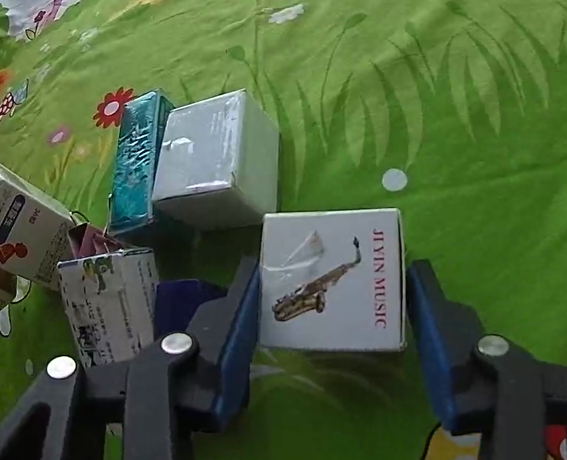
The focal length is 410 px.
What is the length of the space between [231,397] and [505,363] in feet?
0.185

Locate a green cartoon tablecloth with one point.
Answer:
[462,49]

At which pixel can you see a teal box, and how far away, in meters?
[140, 161], 0.168 meters

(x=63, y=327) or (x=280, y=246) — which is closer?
(x=280, y=246)

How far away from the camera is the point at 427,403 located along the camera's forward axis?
126 mm

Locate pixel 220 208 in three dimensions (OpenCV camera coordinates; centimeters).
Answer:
(-2.4, -0.8, 15.4)

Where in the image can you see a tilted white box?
(8, 224)

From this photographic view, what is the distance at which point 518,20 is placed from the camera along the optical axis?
15.3 centimetres

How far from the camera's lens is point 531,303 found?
12.1cm

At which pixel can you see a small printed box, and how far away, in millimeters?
[108,302], 138 millimeters

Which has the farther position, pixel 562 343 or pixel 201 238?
pixel 201 238

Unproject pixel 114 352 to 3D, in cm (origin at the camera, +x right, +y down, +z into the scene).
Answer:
(-6.4, 4.7, 13.8)

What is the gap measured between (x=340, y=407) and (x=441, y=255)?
67 millimetres

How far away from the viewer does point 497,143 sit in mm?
142

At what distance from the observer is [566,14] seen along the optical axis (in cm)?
14.3

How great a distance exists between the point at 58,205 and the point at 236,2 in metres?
0.170

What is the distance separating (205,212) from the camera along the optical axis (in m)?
0.159

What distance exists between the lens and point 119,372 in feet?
0.268

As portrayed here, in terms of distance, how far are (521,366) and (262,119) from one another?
134 mm

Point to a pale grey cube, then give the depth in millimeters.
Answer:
(217, 161), 145 millimeters

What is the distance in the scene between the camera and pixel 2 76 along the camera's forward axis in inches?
14.51

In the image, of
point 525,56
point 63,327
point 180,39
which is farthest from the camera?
point 180,39
